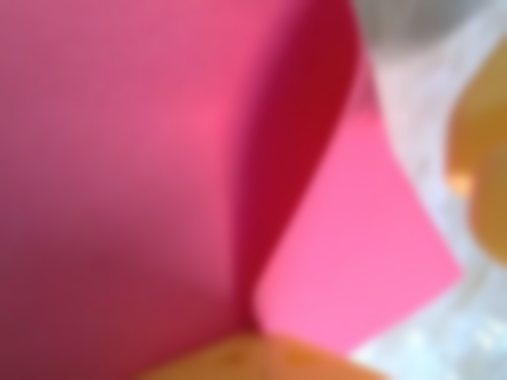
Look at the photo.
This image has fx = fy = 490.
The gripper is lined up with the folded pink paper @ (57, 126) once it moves 2 cm left and 5 cm up.
